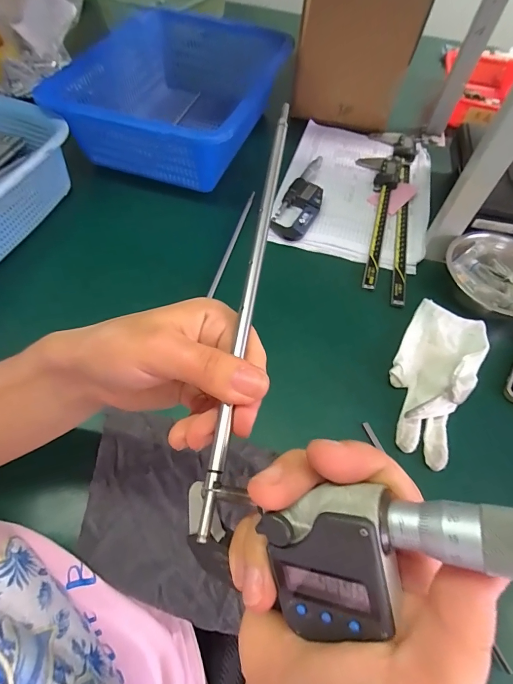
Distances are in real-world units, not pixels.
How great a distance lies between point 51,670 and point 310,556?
0.16 m

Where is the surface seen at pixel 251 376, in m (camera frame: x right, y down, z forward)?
(-0.002, 0.016, 0.163)

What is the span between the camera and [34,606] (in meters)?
0.20

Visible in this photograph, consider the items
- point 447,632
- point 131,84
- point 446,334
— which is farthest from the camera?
point 131,84

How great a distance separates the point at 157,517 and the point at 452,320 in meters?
0.37

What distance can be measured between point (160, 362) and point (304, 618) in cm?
11.4

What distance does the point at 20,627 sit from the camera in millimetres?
192

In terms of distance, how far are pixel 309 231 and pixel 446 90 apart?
351 mm

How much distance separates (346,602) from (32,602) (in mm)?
190

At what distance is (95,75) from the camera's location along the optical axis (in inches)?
21.07

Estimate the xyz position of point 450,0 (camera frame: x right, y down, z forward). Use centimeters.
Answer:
(65.9, -115.8, 122.1)

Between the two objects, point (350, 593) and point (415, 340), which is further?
point (415, 340)

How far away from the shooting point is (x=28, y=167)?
0.41 m

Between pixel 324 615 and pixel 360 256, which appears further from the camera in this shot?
pixel 360 256

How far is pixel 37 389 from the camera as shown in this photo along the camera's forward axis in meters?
0.21

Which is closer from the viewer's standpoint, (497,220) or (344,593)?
(344,593)

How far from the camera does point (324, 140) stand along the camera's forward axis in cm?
61.3

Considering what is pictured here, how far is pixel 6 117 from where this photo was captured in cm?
48.0

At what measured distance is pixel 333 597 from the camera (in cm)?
12.2

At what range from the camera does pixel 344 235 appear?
497 mm

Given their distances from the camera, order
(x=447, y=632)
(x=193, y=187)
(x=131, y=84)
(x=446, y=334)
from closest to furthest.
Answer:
(x=447, y=632), (x=446, y=334), (x=193, y=187), (x=131, y=84)

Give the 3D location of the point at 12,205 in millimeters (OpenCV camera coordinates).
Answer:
(-283, -158, 416)

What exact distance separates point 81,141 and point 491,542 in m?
0.59
